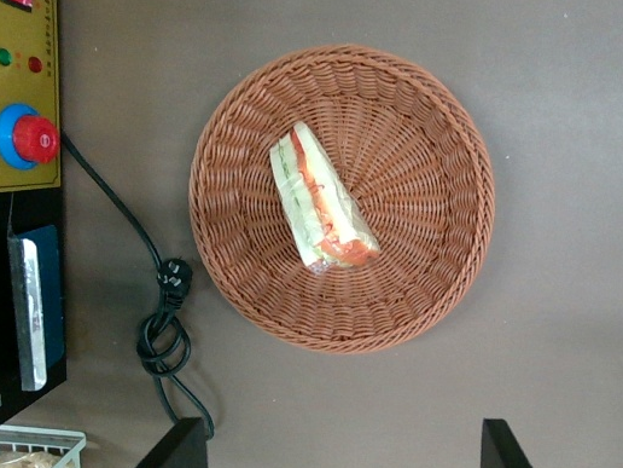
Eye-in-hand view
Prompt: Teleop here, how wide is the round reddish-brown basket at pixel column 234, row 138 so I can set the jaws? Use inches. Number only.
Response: 11.5

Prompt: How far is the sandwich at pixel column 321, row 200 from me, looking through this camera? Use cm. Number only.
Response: 40.2

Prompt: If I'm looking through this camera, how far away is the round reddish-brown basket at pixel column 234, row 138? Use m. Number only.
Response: 0.457

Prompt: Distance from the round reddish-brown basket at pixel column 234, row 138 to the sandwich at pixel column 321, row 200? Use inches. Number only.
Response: 5.0

